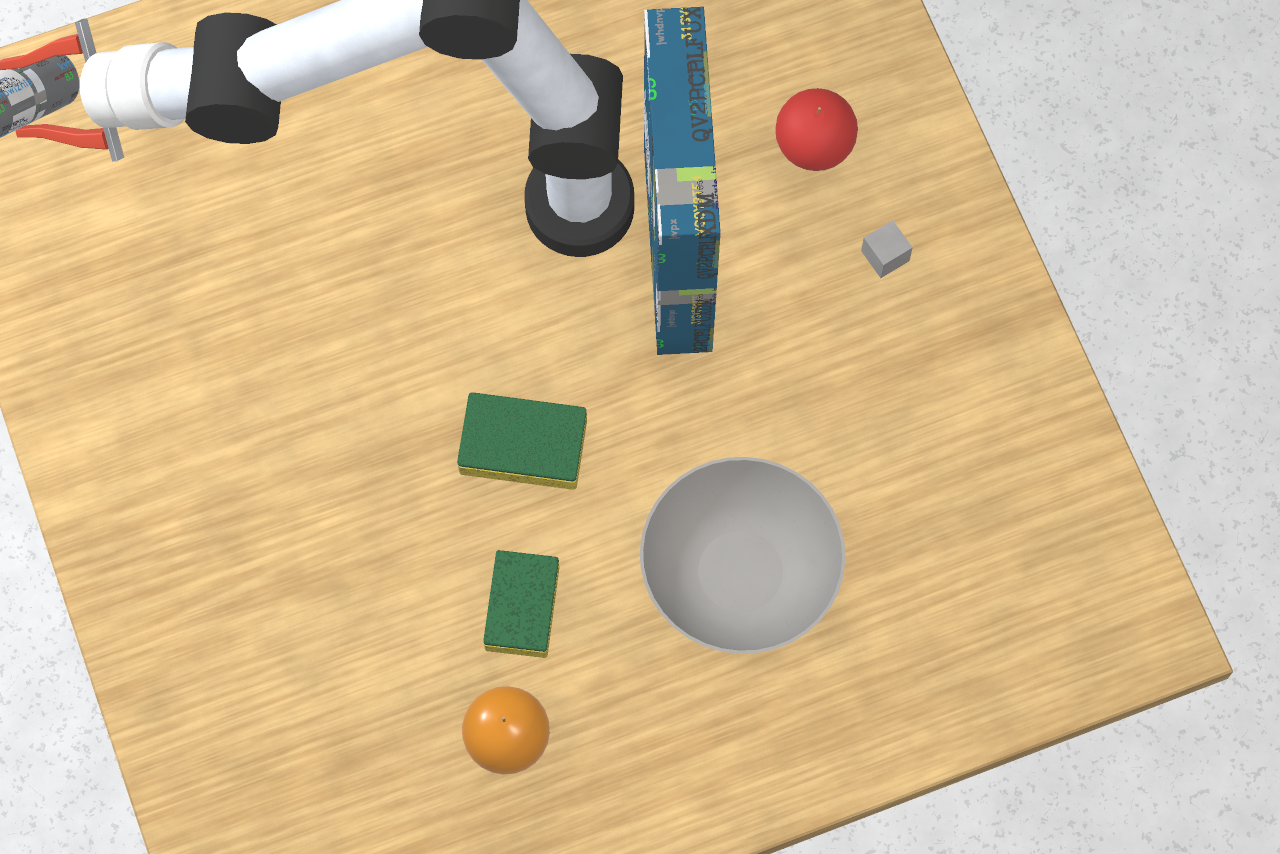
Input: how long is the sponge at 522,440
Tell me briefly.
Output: The estimated length of the sponge at 522,440 is 0.11 m.
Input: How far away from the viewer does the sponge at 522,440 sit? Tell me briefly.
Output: The distance between the lens and the sponge at 522,440 is 2.62 m.
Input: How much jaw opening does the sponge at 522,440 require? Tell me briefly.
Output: The sponge at 522,440 is roughly 0.07 m across.
